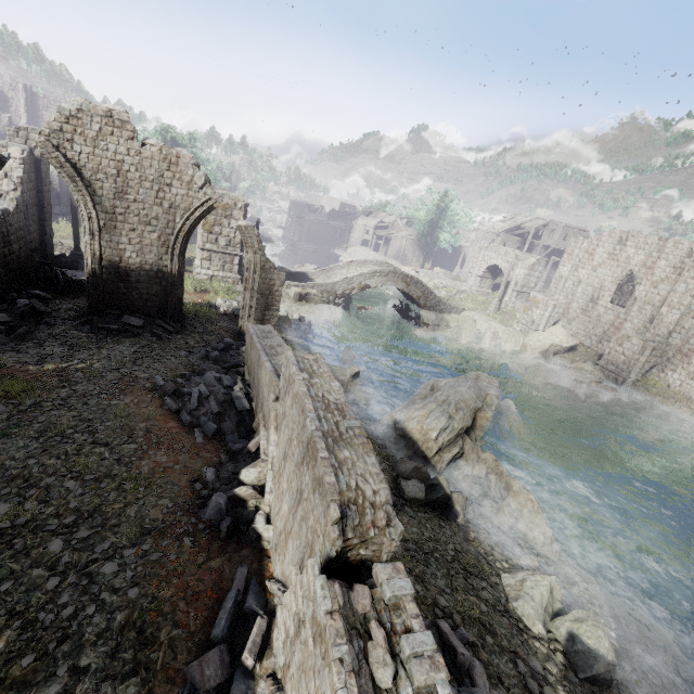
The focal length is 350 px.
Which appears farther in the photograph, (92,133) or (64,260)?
(64,260)

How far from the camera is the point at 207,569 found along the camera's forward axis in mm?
5535

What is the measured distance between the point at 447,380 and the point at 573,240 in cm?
2481

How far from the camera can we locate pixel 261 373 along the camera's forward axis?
9.14m

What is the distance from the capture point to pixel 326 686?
2.56 meters

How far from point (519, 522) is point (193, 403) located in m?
10.6

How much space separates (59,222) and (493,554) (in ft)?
124

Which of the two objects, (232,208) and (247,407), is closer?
(247,407)

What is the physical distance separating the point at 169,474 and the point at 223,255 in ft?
66.5

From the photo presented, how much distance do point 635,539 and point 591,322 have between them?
22336 mm

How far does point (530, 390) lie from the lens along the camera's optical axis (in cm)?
2388

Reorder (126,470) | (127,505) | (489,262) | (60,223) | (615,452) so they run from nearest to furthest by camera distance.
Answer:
(127,505), (126,470), (615,452), (60,223), (489,262)

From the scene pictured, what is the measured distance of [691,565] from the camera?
12.5 metres

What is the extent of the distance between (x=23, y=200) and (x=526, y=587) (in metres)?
25.2

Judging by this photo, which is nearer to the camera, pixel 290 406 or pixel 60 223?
pixel 290 406

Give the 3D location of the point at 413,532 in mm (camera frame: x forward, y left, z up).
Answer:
(8172, -1571, -4380)

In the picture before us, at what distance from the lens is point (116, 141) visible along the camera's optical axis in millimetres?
11898

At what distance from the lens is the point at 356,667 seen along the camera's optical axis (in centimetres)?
259

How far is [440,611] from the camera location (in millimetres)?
6070

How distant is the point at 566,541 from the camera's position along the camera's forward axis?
1183 centimetres

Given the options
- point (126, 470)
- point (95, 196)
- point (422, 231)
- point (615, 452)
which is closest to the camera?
point (126, 470)

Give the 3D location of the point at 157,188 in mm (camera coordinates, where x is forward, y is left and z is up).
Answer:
(12914, 7042, 5912)

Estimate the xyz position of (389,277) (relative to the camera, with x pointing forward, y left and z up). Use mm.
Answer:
(32438, -4004, 6538)
